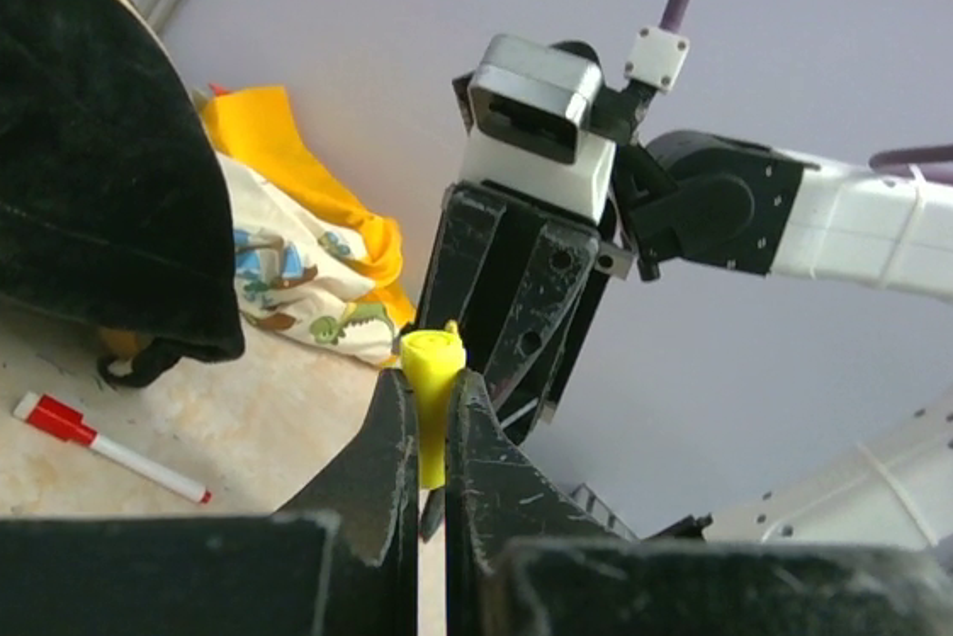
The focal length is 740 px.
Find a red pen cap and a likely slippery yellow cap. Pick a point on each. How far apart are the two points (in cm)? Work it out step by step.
Red pen cap: at (39, 408), depth: about 36.9 cm
Likely slippery yellow cap: at (430, 349), depth: about 13.8 cm
Offset in the image plane: about 20.5 cm
Depth offset = 36.9 - 13.8 = 23.1 cm
Straight-line distance = sqrt(offset in the image plane^2 + depth offset^2) = sqrt(20.5^2 + 23.1^2) = 30.9 cm
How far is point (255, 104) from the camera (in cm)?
77.6
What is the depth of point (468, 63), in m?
0.770
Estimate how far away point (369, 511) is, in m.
0.080
